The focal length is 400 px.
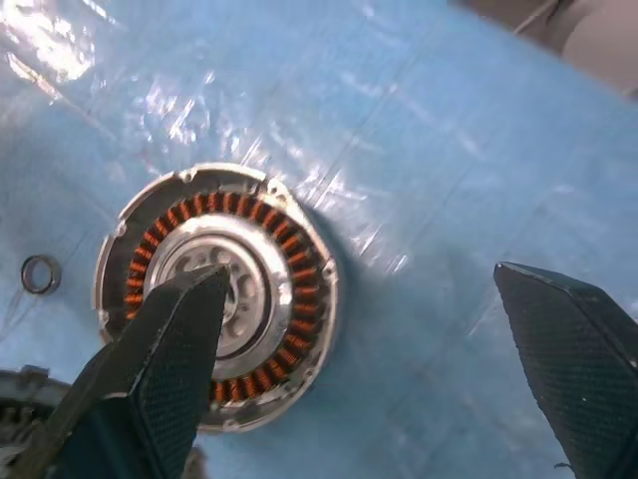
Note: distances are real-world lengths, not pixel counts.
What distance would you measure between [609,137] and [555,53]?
39 mm

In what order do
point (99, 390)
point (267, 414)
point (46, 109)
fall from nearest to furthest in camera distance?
point (99, 390), point (267, 414), point (46, 109)

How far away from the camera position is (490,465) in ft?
0.484

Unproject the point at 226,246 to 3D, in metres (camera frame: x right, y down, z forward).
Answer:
(-0.034, 0.002, 0.142)

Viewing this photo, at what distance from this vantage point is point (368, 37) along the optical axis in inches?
6.67

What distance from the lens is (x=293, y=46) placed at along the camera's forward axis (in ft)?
0.578

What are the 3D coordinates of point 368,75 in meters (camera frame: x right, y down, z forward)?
(0.021, -0.072, 0.169)

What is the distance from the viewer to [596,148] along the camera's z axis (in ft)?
0.485

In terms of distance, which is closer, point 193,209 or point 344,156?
point 193,209

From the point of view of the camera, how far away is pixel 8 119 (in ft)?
0.692

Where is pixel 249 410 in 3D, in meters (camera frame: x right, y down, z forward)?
(-0.025, 0.060, 0.138)

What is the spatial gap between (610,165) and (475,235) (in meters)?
0.056

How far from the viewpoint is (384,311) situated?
159 millimetres

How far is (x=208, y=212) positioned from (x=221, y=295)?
2.17 inches

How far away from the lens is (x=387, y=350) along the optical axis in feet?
0.518

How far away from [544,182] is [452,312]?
0.062 meters

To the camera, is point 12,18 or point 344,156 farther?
point 12,18

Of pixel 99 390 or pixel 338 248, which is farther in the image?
pixel 338 248

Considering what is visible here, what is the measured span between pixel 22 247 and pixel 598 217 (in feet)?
0.884

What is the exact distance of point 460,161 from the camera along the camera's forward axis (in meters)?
0.158

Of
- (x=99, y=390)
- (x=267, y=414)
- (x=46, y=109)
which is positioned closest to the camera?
(x=99, y=390)

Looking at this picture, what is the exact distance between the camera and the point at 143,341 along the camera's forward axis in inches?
2.56

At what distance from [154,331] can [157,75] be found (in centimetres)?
16.6
